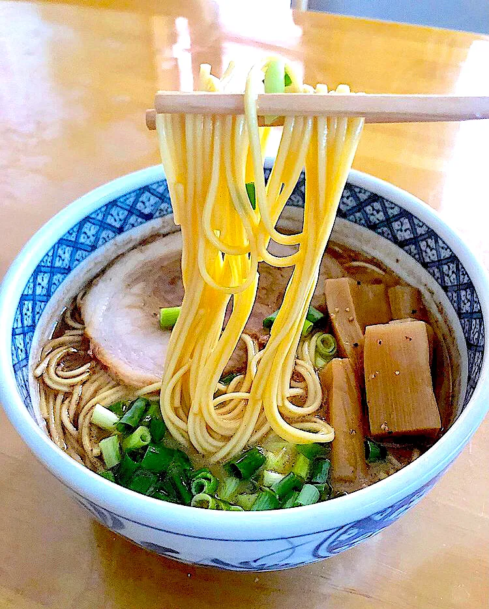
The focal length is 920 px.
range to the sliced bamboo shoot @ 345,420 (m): 0.319
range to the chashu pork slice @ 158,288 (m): 0.375
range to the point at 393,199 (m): 0.352
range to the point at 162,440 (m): 0.320
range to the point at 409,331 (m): 0.325
